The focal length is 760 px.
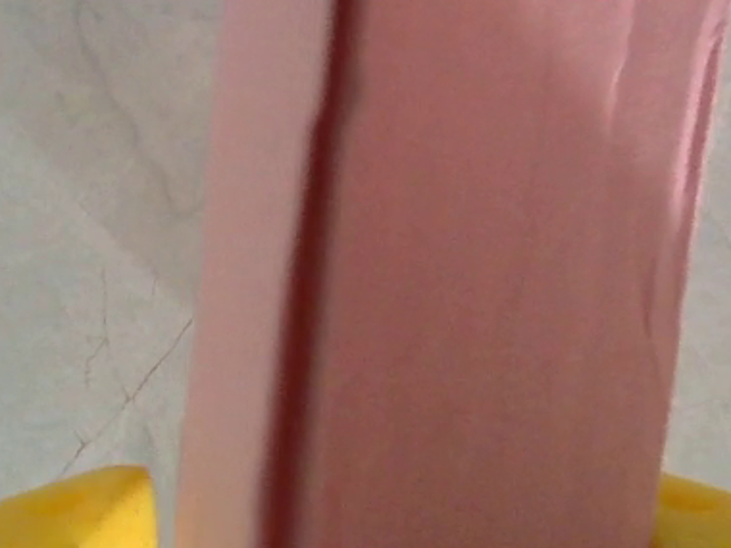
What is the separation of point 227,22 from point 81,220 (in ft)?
0.17

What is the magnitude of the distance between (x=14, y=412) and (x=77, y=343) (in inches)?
0.84

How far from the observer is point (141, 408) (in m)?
0.17

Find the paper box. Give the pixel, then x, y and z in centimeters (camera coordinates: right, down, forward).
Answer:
(468,237), at (0.9, -0.3, 6.5)

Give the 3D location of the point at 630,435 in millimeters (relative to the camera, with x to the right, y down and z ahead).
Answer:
(24, 14, 69)

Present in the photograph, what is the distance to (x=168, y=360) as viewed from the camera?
0.17m

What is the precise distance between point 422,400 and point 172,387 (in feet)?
0.38

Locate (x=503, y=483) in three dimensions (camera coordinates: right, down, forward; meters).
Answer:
(0.012, 0.018, 0.068)

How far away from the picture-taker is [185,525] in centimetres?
17.4

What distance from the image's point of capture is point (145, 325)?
16.7cm

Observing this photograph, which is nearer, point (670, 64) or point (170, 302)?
point (670, 64)

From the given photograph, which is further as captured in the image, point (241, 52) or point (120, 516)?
point (241, 52)

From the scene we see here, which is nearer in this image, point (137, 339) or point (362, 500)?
point (362, 500)

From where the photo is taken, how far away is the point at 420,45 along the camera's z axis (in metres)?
0.06

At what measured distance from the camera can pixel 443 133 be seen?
2.49 inches

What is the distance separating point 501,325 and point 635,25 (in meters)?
0.03

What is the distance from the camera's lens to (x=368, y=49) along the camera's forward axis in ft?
0.20

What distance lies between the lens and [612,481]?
0.07m
